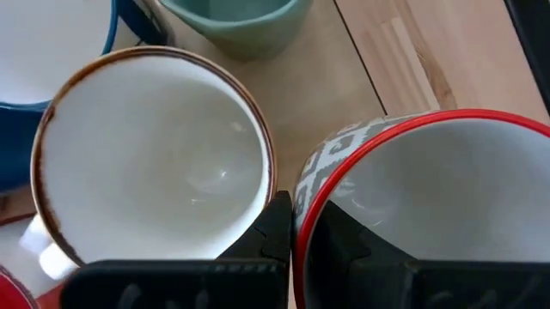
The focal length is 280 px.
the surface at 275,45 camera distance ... 9.6 in
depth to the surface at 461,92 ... 10.1 in
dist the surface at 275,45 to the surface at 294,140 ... 3.4 in
